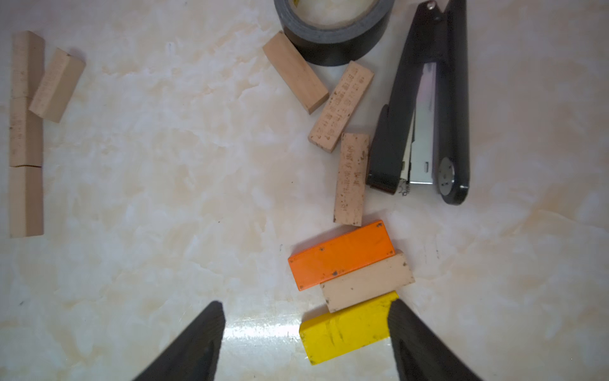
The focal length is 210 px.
(1) Measured from the gripper's fingertips, which is farther: the pale block seen at column 367, row 283 or the black stapler?
Solution: black stapler
(2) To drag the orange block seen at column 340, row 255 across to the black stapler, does it go up or down in the image?
Solution: up
(3) Which horizontal way, in image terms, does the orange block seen at column 340, row 255 need to be moved to align with the gripper?
Solution: left
(4) In the frame, is the yellow block seen at column 345, row 333 right or left of the jaws?
Solution: right
(5) Looking at the photo, should the gripper move up or down to increase its distance from the yellow block seen at column 345, row 333?
Solution: up
